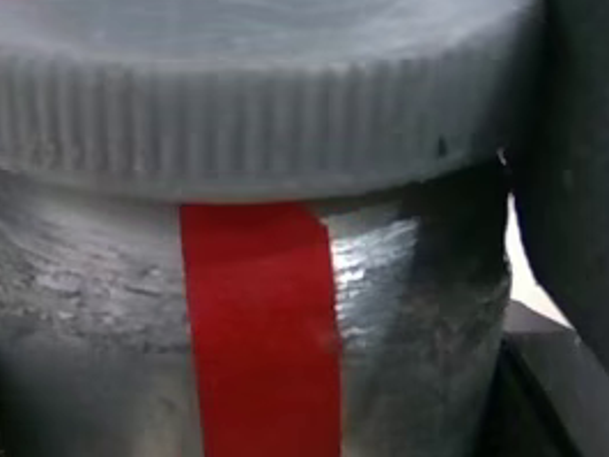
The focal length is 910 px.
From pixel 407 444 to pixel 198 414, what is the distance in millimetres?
16

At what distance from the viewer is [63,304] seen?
0.064 meters

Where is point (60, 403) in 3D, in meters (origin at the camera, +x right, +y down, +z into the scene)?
(-0.019, 0.013, 0.068)

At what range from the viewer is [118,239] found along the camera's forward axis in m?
0.061

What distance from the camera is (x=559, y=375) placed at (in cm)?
7.5

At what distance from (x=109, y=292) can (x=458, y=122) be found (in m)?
0.026

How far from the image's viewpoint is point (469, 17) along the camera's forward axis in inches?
2.51

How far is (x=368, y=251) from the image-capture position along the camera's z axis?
6.3 centimetres

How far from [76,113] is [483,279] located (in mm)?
32

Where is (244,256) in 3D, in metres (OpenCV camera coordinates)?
(-0.004, 0.002, 0.060)

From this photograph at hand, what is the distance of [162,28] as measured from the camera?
0.061m

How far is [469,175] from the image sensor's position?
0.067 meters

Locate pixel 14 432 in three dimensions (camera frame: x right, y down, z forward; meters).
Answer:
(-0.024, 0.017, 0.074)

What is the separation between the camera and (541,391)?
0.074 meters

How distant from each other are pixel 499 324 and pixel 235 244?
25 mm

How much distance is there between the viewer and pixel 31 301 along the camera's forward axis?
0.215 ft

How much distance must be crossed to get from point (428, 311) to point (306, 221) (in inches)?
0.47
